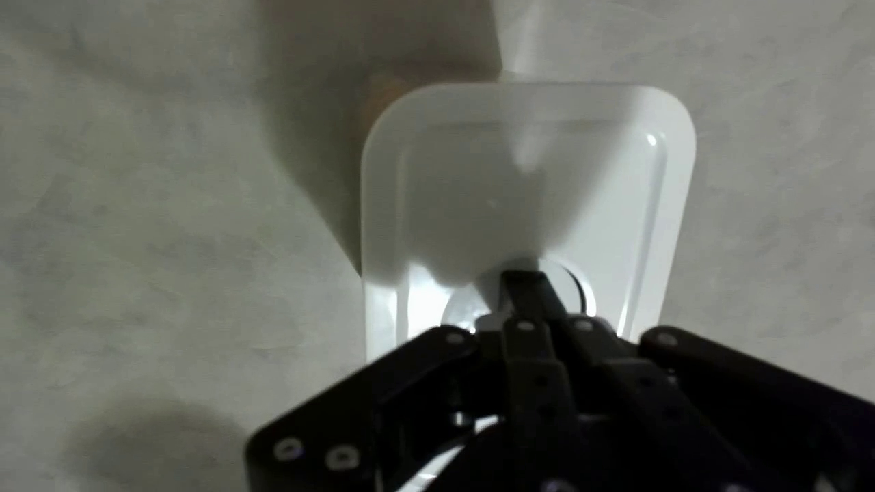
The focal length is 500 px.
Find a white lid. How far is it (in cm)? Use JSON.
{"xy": [523, 195], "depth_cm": 15.9}
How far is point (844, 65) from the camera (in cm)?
34.2
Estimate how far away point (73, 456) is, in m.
0.354
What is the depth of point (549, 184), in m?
0.159
